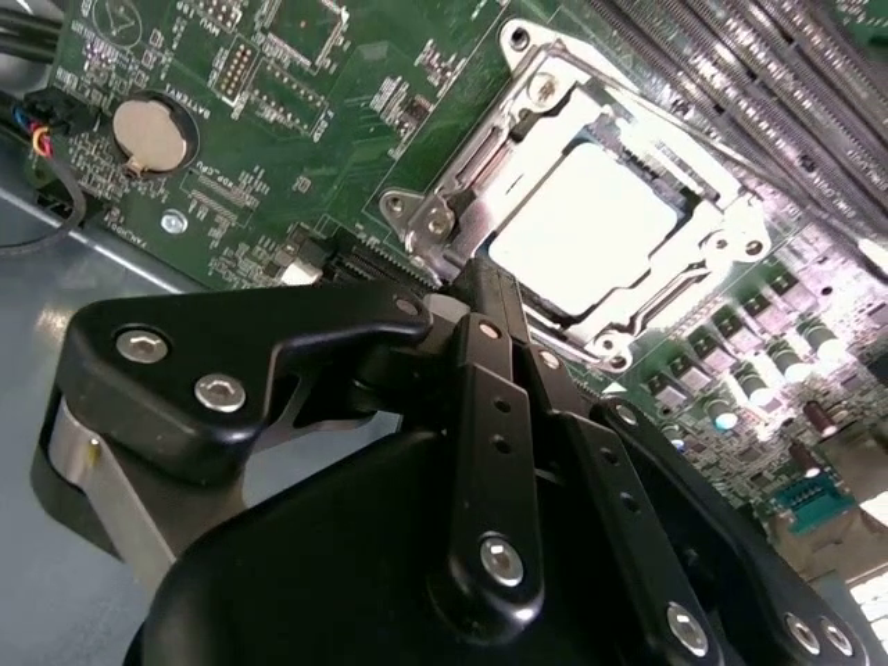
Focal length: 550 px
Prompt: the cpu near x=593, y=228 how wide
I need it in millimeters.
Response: I'd put it at 43 mm.

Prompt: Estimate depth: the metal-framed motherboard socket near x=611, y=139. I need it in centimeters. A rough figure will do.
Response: I'd say 15 cm.

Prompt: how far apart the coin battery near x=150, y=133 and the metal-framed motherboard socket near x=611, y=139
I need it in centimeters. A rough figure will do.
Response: It comes to 13 cm.

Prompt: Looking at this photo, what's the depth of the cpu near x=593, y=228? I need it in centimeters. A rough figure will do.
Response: About 16 cm.

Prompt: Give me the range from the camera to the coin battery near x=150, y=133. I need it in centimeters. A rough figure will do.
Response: It's 15 cm away.

